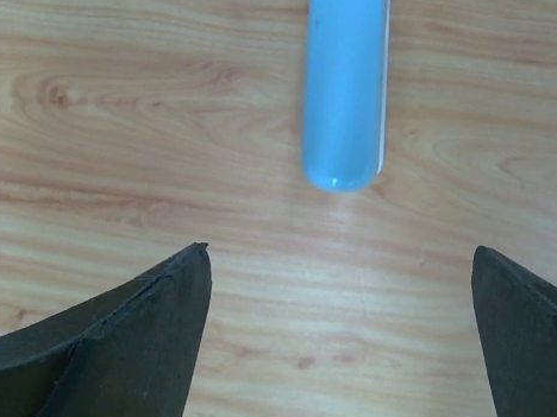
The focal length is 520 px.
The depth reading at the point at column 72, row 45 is 260 millimeters.
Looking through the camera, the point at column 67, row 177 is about 277 millimeters away.
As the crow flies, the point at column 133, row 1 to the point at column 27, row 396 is 220 millimeters.
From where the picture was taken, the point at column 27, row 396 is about 66 millimeters away.
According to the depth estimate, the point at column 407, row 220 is 238 millimeters from the camera.
